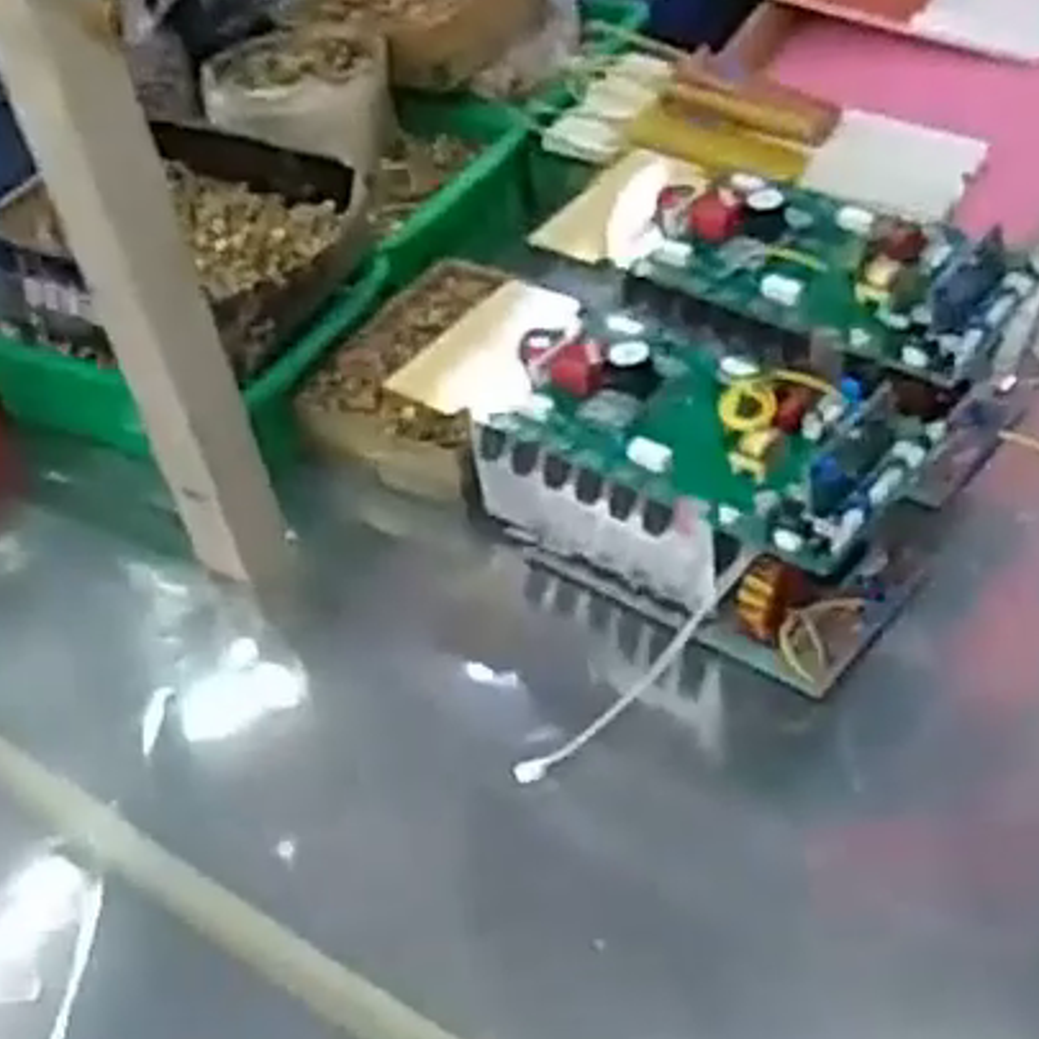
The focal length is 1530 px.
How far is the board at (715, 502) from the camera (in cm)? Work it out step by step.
Edges: (471, 418), (909, 589)
Actual span ≈ 26.0 cm
Apparent span = √((909 − 471)² + (589 − 418)²) = 470 px
Depth = focal length × actual span / apparent span = 1530 × 26.0 / 470 = 84.6 cm
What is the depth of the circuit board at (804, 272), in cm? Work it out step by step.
Edges: (653, 212), (1009, 332)
Actual span ≈ 22.1 cm
Apparent span = √((1009 − 653)² + (332 − 212)²) = 376 px
Depth = focal length × actual span / apparent span = 1530 × 22.1 / 376 = 89.9 cm
